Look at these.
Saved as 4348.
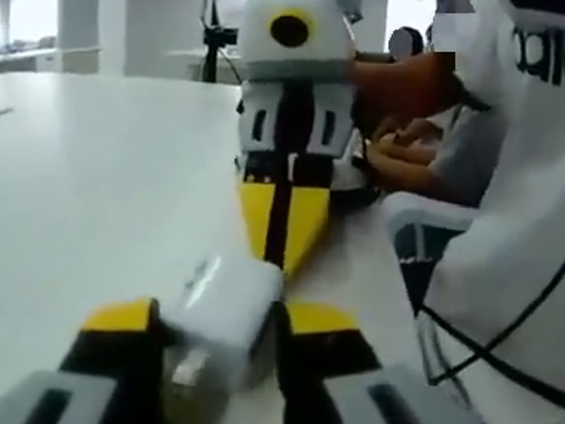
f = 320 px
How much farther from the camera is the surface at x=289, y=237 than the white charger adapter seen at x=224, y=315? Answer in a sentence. From the camera, the surface at x=289, y=237 is more distant than the white charger adapter seen at x=224, y=315 by 5.8 centimetres.
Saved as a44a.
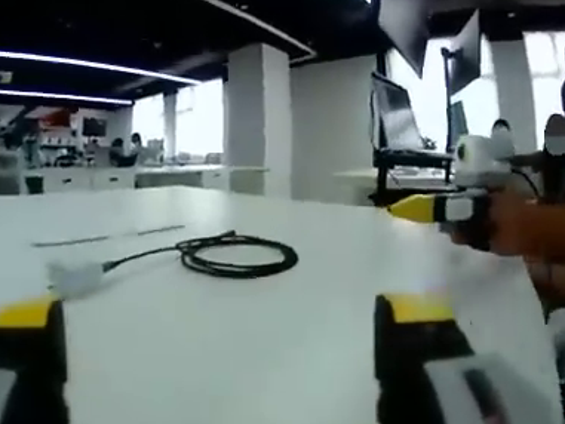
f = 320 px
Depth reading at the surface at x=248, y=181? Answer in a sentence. Relative to the camera, the surface at x=248, y=181 sits at a depth of 436.8 centimetres.
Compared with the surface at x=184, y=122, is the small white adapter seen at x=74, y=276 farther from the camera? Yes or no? no
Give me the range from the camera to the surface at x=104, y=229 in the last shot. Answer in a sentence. Judging by eye, the surface at x=104, y=229 in the last shot is 49.6 centimetres from the camera.
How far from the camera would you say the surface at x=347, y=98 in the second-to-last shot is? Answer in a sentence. Relative to the camera, the surface at x=347, y=98 in the second-to-last shot sits at a depth of 19.2 centimetres.
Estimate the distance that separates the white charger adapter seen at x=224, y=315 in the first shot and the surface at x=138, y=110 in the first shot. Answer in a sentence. As the crow flies, the white charger adapter seen at x=224, y=315 in the first shot to the surface at x=138, y=110 in the first shot is 44.7 centimetres.
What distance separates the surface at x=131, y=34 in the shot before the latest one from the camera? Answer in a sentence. Along the camera's viewing axis, the surface at x=131, y=34 in the shot before the latest one is 432.8 centimetres out.
